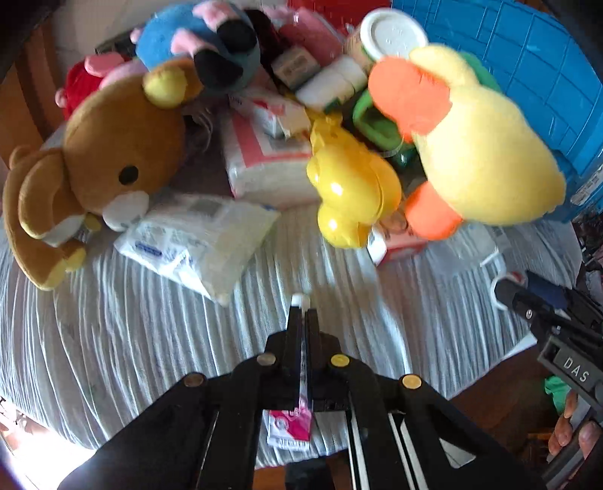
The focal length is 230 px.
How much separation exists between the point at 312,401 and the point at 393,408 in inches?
1.11

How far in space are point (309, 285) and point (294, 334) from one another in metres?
0.05

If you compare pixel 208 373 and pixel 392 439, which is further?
pixel 208 373

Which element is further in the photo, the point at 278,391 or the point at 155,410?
the point at 278,391

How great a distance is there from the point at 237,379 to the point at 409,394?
0.191 ft

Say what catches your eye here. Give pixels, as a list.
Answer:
- striped grey cloth [150,332]

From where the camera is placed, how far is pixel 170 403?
5.4 cm

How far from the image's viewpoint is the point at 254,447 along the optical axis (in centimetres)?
4.6

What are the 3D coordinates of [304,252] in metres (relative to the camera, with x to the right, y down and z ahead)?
(0.003, -0.002, 0.158)

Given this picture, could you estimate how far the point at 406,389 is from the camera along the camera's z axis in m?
0.06

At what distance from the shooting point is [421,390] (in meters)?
0.06

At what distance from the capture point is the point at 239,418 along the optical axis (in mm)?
52

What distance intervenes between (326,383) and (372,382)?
1.7 centimetres

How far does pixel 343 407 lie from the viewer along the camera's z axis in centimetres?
6.8

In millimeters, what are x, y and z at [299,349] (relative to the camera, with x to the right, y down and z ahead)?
(0, 39, 92)

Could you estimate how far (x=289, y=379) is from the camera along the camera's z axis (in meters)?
0.07

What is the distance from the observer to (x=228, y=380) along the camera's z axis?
7.1cm
